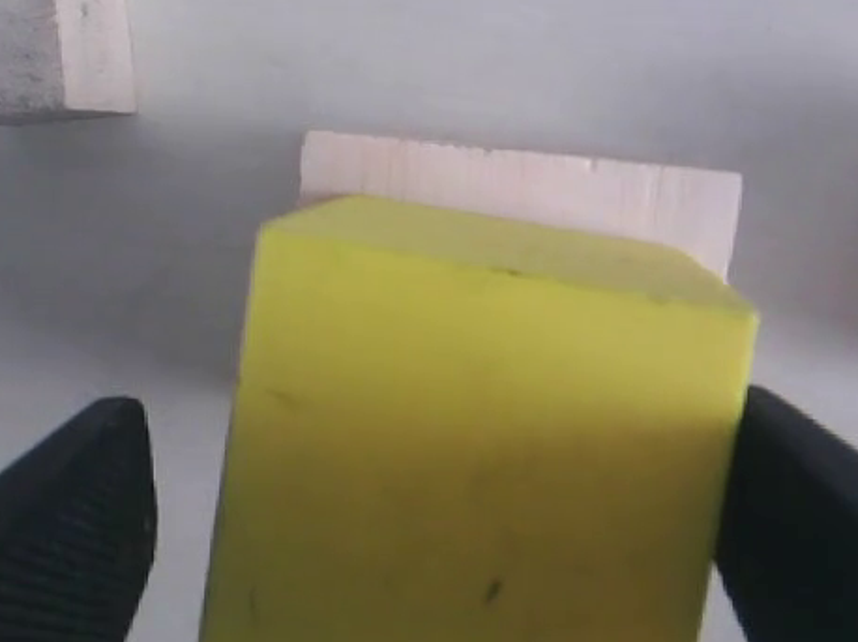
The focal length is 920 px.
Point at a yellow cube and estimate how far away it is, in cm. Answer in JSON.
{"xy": [488, 408], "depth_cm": 10.9}
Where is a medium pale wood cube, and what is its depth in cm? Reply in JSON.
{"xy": [682, 210], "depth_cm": 16.3}
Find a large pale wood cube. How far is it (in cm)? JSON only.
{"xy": [17, 32], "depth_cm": 21.8}
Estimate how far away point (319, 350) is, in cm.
11.1
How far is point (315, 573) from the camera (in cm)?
11.2
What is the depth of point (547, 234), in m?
0.150
